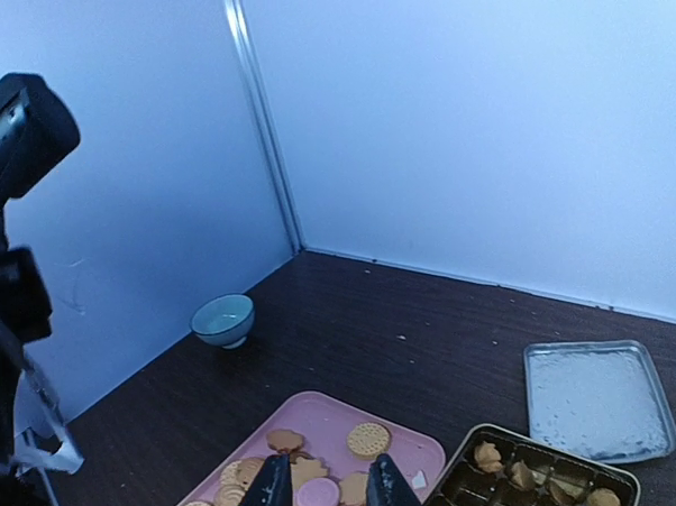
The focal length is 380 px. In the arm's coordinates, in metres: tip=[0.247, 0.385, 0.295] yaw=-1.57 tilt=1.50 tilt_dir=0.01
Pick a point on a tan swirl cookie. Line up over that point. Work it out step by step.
Tan swirl cookie: at (370, 438)
Going straight down, the gripper lands: below the picture
Error right in the picture: about -0.007 m
Error up in the picture: about 0.207 m
Picture right, in the arm's axes = (cos(yaw), sin(yaw)) = (cos(-1.57), sin(-1.57)) = (0.001, -1.000)
Picture up, in the arm's axes = (-sin(yaw), cos(yaw)) = (1.000, 0.001)
Move = error right * picture right + error up * picture up = -0.007 * (0.001, -1.000) + 0.207 * (1.000, 0.001) = (0.207, 0.007) m
New position = tip + move = (0.247, 0.385) + (0.207, 0.007) = (0.454, 0.392) m
Distance to move = sqrt(0.207^2 + 0.007^2) = 0.207 m
Lined up before the move (within 0.02 m)? 0.207 >= 0.02, so no
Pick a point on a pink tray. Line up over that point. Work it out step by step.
Pink tray: at (320, 417)
Going straight down, the gripper lands: below the picture
Error right in the picture: about -0.066 m
Error up in the picture: about 0.257 m
Picture right, in the arm's axes = (cos(yaw), sin(yaw)) = (cos(-1.57), sin(-1.57)) = (0.001, -1.000)
Picture up, in the arm's axes = (-sin(yaw), cos(yaw)) = (1.000, 0.001)
Move = error right * picture right + error up * picture up = -0.066 * (0.001, -1.000) + 0.257 * (1.000, 0.001) = (0.257, 0.066) m
New position = tip + move = (0.247, 0.385) + (0.257, 0.066) = (0.504, 0.451) m
Distance to move = sqrt(0.257^2 + 0.066^2) = 0.265 m
Lined up before the move (within 0.02 m)? 0.265 >= 0.02, so no
